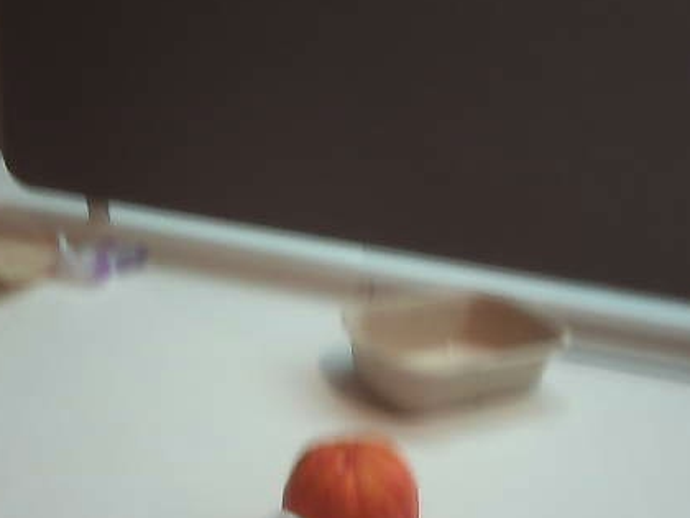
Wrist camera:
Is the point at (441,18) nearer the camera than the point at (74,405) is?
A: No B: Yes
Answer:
A
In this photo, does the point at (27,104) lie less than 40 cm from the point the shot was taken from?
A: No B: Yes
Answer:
A
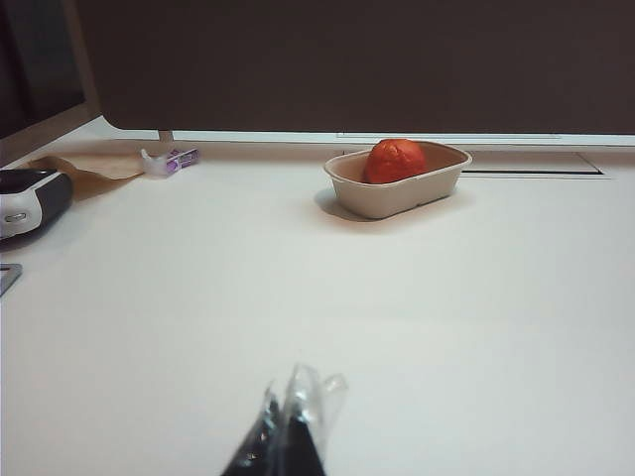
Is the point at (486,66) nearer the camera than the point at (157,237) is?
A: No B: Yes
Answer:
A
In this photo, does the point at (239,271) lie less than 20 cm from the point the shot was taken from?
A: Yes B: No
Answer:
B
